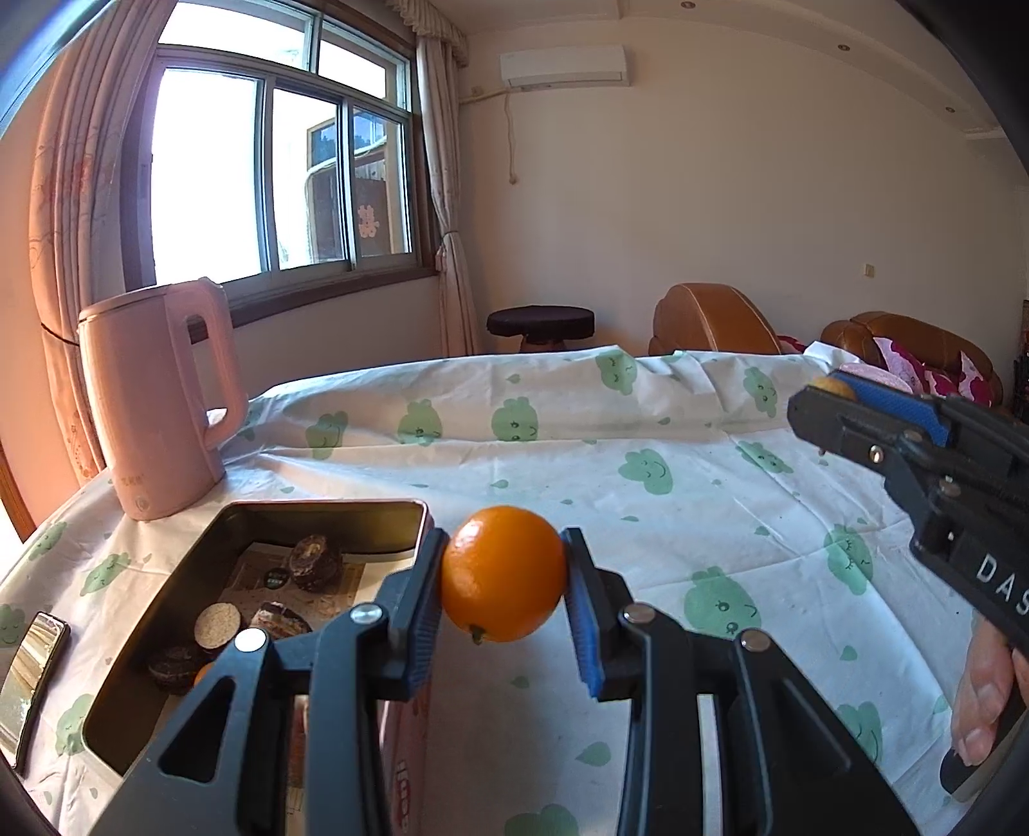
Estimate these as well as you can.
Can you estimate how wide the orange at 501,573 actually is? In m, please. -> 0.03 meters
From the camera, how far is the orange at 501,573? In m, please. -> 0.09 meters
Tell me the distance between the camera and the tall pink plastic jug. In m, please. -> 0.26 meters
